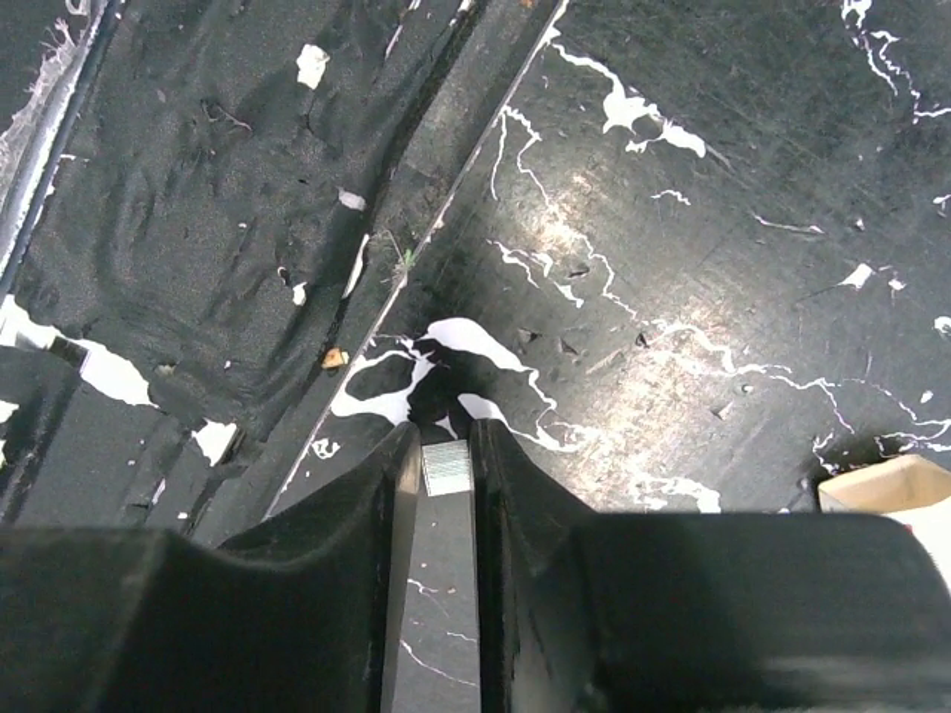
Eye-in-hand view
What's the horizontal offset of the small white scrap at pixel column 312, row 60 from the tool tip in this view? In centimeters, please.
Best guess: 2.6 centimeters left.
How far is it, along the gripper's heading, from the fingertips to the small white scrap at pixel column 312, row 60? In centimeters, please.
It's 4.8 centimeters.
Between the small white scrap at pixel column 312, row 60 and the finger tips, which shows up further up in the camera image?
In the camera image, the small white scrap at pixel column 312, row 60 appears further up.
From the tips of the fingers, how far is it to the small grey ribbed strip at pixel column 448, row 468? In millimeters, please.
Around 11 millimeters, I'd say.
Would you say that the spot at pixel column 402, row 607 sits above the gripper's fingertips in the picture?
No.
